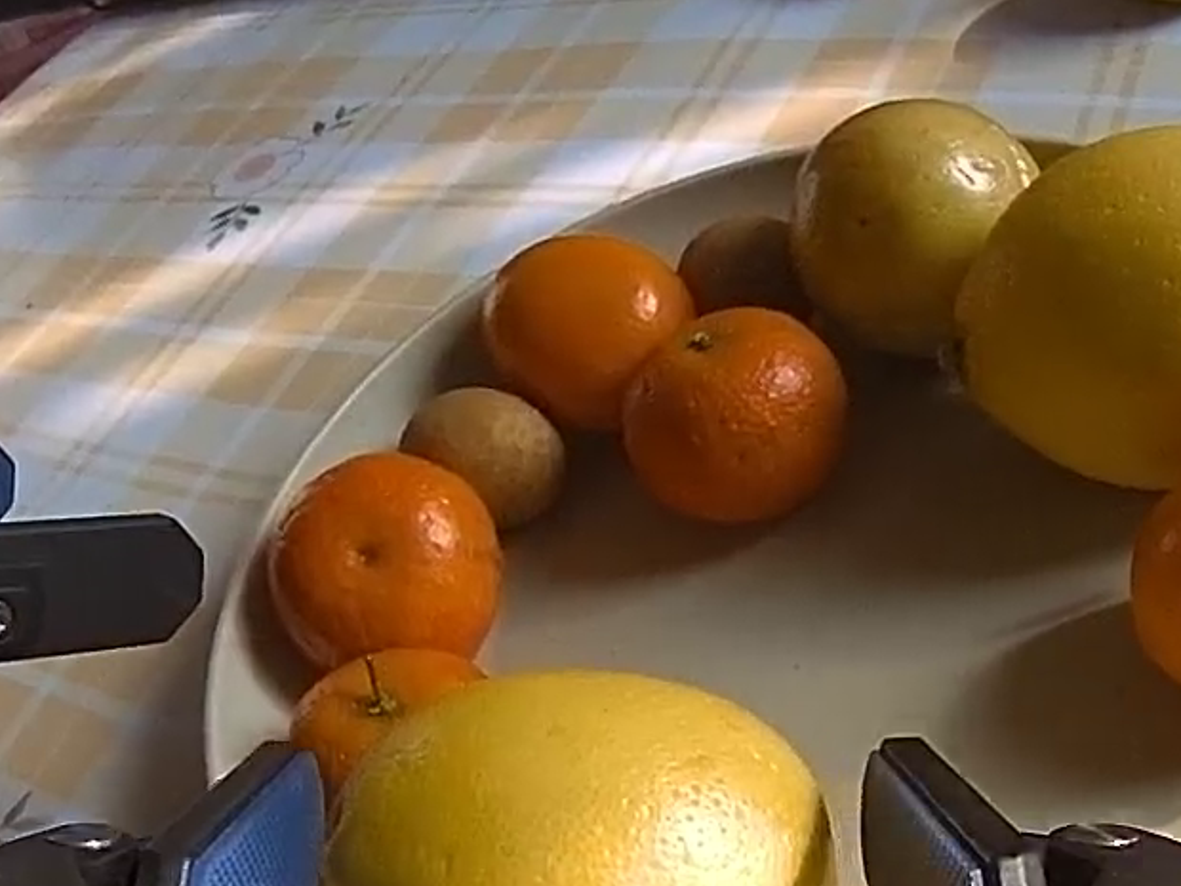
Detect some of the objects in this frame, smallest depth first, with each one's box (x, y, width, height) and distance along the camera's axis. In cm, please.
orange tangerine: [267, 452, 236, 217], 22.0 cm
orange tangerine: [621, 305, 227, 219], 22.3 cm
orange tangerine: [482, 232, 211, 201], 25.2 cm

